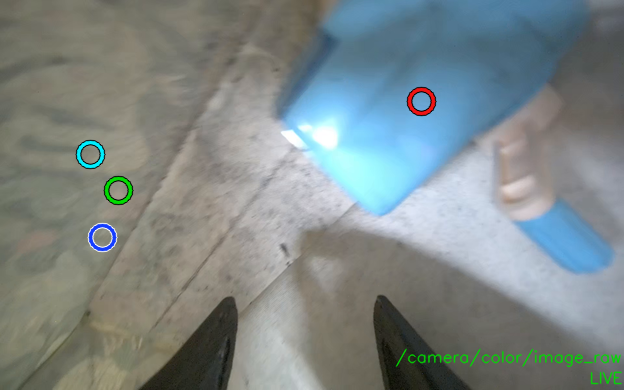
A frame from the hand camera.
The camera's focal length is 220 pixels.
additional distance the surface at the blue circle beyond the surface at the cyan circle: 0.028m
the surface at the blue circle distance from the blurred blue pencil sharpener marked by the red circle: 0.181m
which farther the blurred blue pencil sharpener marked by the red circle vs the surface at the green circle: The surface at the green circle
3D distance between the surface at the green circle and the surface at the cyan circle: 0.024m
